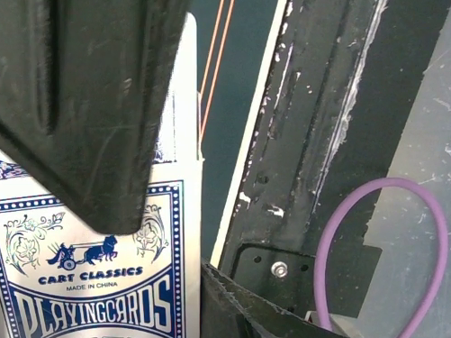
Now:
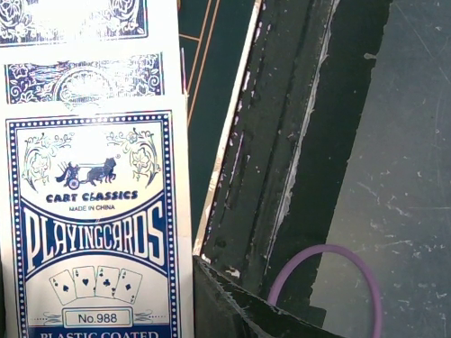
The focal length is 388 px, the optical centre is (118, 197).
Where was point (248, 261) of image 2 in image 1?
[294, 198]
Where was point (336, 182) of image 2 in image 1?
[406, 100]
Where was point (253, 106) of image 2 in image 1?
[307, 10]
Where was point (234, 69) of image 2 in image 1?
out of view
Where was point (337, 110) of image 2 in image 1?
[416, 5]
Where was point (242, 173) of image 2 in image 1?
[290, 95]
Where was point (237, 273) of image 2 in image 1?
[280, 212]
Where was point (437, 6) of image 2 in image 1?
out of view
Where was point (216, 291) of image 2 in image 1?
on the gripper
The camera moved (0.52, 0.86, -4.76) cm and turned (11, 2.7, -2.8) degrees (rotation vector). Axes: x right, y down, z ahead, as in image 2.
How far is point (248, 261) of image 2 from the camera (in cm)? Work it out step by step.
Same point in image 1: (294, 198)
Lens distortion: small
With the camera's turn undone = (294, 198) rotated by (-11, -2.7, 2.8) degrees = (274, 281)
Shift in x = 274 - 248 = 26 px
Pixels from centre = 274 - 118 = 156 px
Depth = (focal length × move right - pixels from centre × move ahead) / shift = (388 × 0.52 - 156 × (-4.76)) / 26 = (201.76 - (-742.56)) / 26 = 944.32 / 26 = 36.3 cm
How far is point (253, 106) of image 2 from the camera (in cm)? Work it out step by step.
Same point in image 1: (307, 10)
Lens distortion: small
With the camera's turn undone = (307, 10) rotated by (-11, -2.7, 2.8) degrees = (280, 106)
Shift in x = 280 - 253 = 27 px
Pixels from centre = 280 - 118 = 162 px
Depth = (focal length × move right - pixels from centre × move ahead) / shift = (388 × 0.52 - 162 × (-4.76)) / 27 = (201.76 - (-771.12)) / 27 = 972.88 / 27 = 36.0 cm
